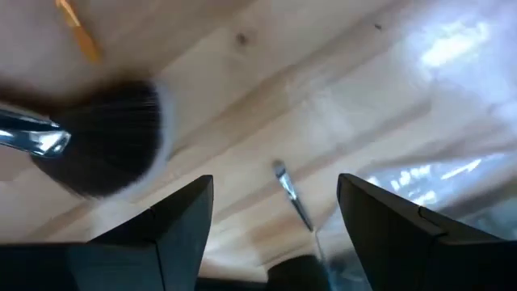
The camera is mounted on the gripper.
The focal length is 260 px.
In the wrist camera image, what side-to-side and up-down translation aligns the tool tip with the wide-bristled brush at [106, 149]?
Answer: 7.1 centimeters left; 1.7 centimeters up
What's the camera's distance to the wide-bristled brush at [106, 149]?
Answer: 10.4 centimeters
